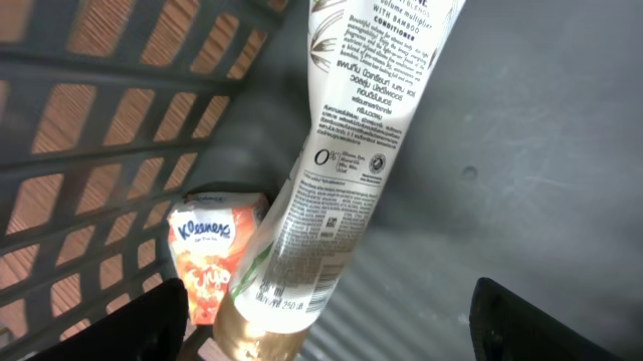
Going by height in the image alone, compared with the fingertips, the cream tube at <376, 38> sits higher.
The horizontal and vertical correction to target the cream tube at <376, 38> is 19 mm right and 67 mm up.
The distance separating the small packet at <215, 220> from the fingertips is 102 mm.
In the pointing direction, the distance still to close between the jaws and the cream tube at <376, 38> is 53 mm.
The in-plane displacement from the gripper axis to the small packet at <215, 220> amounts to 58 mm left and 25 mm down.
